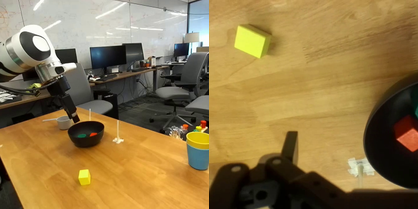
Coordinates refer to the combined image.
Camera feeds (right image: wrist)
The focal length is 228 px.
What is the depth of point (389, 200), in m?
0.09
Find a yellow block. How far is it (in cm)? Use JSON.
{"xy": [252, 42], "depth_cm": 27.1}
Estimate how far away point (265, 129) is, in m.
0.39
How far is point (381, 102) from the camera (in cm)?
24.3
